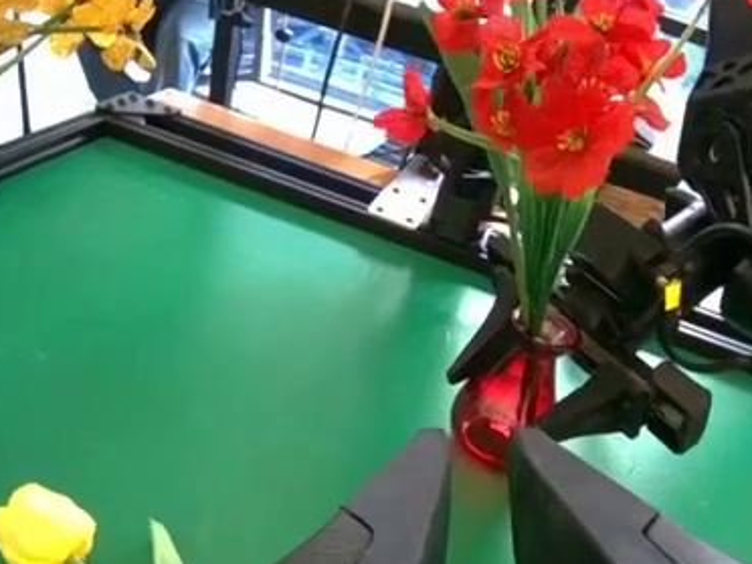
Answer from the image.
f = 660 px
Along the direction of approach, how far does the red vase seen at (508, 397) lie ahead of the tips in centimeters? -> Still 26.4 cm.
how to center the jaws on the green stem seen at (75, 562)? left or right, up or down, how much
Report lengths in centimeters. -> Translate 16.3 cm to the left and 13.8 cm down.
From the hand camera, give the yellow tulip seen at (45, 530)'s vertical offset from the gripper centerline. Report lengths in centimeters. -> Should be 11.9 cm down.
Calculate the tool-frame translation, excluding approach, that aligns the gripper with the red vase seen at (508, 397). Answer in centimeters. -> Aligning the claw with the red vase seen at (508, 397) in the tool frame takes 4.7 cm to the right and 10.8 cm down.
